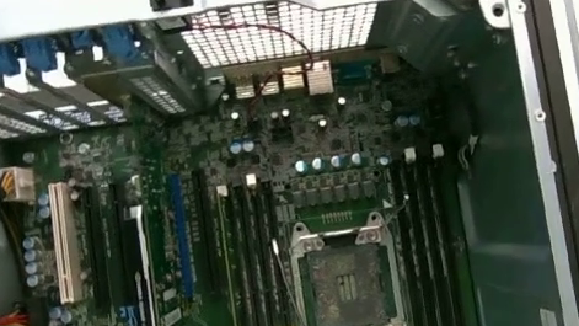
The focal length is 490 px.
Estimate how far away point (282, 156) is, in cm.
36.2
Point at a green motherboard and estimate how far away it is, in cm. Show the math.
Location: (294, 203)
Opposite edges: (35, 294), (463, 238)
Apparent span = √((463 - 35)² + (294 - 238)²) = 432 px
True span ≈ 31.5 cm
Depth = focal length × true span / apparent span = 490 × 31.5 / 432 = 35.7 cm
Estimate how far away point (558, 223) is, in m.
0.210
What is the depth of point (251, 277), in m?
0.354
